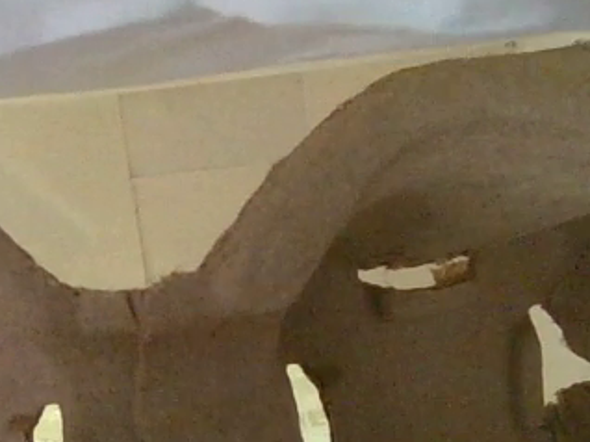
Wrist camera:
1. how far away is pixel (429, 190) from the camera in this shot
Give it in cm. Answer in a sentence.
The camera is separated from pixel (429, 190) by 10.2 cm.
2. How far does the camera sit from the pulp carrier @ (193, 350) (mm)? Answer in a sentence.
The camera is separated from the pulp carrier @ (193, 350) by 73 mm.
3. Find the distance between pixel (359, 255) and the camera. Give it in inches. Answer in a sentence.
Pixel (359, 255) sits 4.3 in from the camera.
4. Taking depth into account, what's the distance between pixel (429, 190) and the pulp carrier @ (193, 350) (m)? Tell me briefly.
Straight-line distance, pixel (429, 190) to the pulp carrier @ (193, 350): 0.044 m.
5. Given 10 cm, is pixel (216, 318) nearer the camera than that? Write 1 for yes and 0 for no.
1
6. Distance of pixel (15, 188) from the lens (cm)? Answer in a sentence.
Measured from the camera, pixel (15, 188) is 22.9 cm away.
